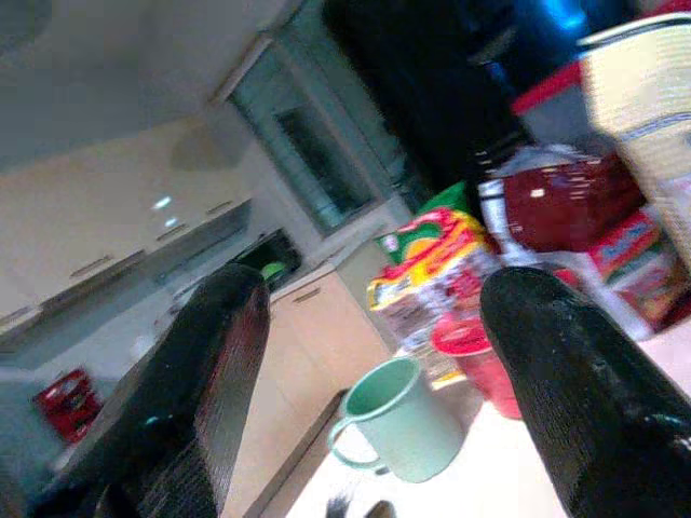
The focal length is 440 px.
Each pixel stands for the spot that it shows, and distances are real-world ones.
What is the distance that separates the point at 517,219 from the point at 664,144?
16.4 centimetres

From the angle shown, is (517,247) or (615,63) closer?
(615,63)

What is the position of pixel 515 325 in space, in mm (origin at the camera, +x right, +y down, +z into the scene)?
(33, 14, 83)

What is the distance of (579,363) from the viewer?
6.3cm

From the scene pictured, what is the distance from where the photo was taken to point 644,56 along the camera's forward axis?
0.834 feet

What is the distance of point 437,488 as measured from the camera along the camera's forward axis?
354 millimetres

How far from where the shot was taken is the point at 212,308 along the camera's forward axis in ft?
0.239

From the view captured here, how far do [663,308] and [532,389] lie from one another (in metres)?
0.351

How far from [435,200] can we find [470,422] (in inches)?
10.72

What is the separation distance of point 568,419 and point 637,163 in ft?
0.810

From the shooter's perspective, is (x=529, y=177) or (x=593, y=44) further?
(x=529, y=177)

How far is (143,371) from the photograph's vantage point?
60 mm

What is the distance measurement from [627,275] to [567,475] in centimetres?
33.2

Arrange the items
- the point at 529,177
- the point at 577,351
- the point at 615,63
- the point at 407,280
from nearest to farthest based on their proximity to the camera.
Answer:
the point at 577,351 → the point at 615,63 → the point at 529,177 → the point at 407,280

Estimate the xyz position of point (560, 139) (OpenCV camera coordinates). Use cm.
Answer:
(21.0, -10.9, 41.2)

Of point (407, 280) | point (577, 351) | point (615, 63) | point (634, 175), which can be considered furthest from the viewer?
point (407, 280)

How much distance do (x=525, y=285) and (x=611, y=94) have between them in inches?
9.46

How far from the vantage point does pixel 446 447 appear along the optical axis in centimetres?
36.9

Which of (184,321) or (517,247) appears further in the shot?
(517,247)

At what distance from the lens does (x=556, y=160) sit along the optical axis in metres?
0.384

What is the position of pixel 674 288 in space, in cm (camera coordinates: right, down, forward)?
(27.0, 3.0, 34.6)

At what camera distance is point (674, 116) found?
9.13 inches

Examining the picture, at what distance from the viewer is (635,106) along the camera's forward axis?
24.8 cm
